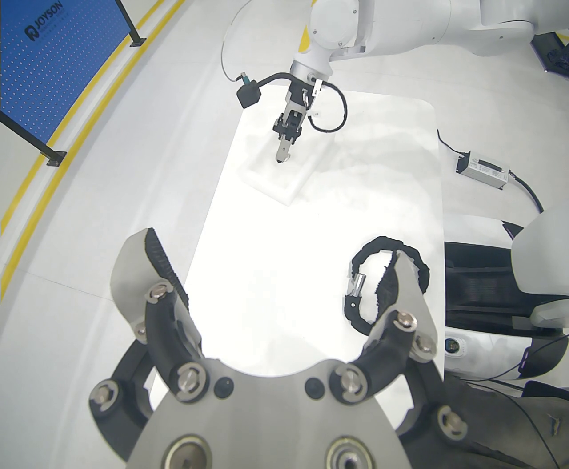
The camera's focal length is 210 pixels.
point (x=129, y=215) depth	52 in.
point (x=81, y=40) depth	60 in.
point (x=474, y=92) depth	57 in.
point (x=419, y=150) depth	23 in.
